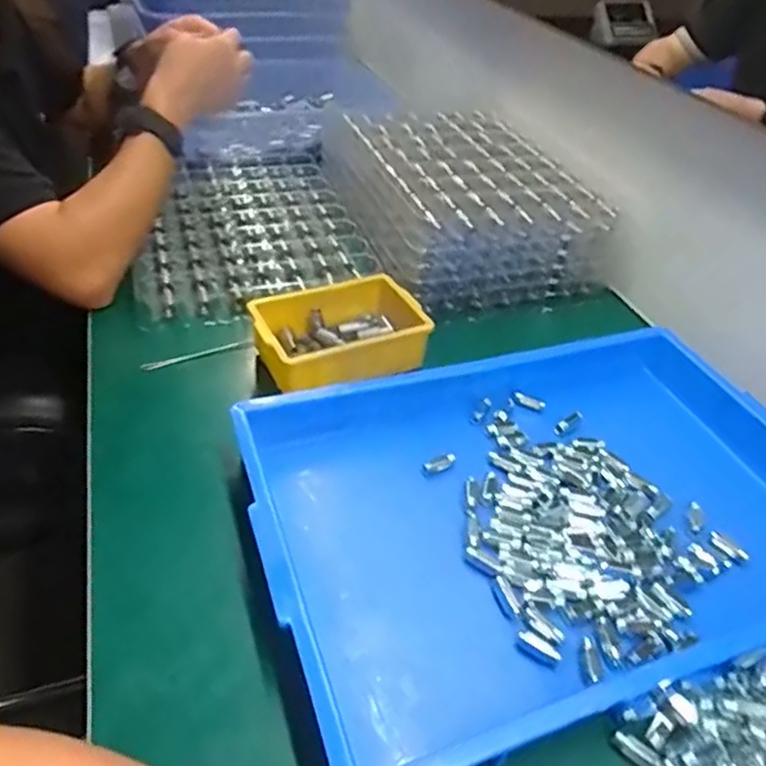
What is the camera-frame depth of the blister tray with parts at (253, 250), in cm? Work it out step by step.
Edges: (133, 266), (377, 266)
Physical size across the line of sight ~ 29.5 cm
Size in pixels = 377 - 133 = 244 px
Focal length ~ 640 px
Distance from the camera = focal length * physical size / size in pixels = 640 * 29.5 / 244 = 77.4 cm
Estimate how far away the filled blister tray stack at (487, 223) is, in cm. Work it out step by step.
Edges: (346, 209), (616, 209)
Physical size across the line of sight ~ 32.5 cm
Size in pixels = 616 - 346 = 270 px
Distance from the camera = focal length * physical size / size in pixels = 640 * 32.5 / 270 = 77.0 cm
